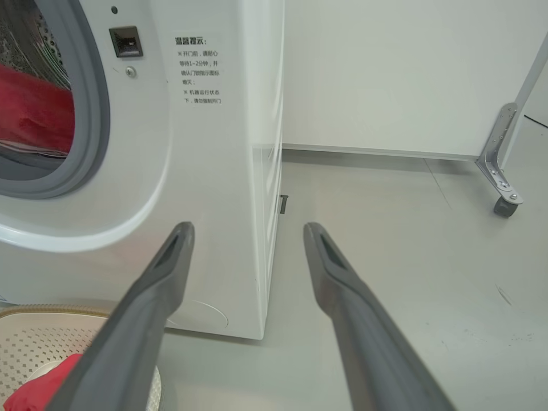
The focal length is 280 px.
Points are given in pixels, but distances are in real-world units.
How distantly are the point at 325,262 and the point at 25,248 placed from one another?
1.428 feet

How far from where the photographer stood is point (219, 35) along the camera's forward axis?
0.172 m

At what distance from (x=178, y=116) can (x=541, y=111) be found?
164.3 cm

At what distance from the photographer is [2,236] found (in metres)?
0.332

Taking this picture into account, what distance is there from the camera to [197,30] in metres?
0.170

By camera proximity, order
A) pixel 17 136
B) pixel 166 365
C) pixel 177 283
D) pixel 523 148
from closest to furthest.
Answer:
1. pixel 177 283
2. pixel 17 136
3. pixel 166 365
4. pixel 523 148

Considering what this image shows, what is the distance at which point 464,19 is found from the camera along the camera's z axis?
0.617m

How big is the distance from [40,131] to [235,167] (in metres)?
0.232

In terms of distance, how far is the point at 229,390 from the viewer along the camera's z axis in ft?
1.359

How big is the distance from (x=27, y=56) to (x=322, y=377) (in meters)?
0.798

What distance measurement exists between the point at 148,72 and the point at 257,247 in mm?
198

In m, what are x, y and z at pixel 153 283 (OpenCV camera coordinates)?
(-0.032, 0.021, 0.070)

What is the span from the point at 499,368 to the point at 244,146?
545 mm

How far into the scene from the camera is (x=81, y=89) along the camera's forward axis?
0.690 ft

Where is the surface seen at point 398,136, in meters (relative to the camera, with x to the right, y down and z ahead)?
(0.339, -0.189, 0.816)

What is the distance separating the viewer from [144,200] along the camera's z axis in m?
0.285

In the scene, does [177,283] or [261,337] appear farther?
[261,337]

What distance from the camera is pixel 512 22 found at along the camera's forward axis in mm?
611

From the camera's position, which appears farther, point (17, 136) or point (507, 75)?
point (507, 75)

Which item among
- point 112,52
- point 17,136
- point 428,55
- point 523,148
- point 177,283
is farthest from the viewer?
point 523,148

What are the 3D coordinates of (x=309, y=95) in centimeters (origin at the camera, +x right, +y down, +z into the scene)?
(9.2, -29.3, 76.1)

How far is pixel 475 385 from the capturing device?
1.472 ft
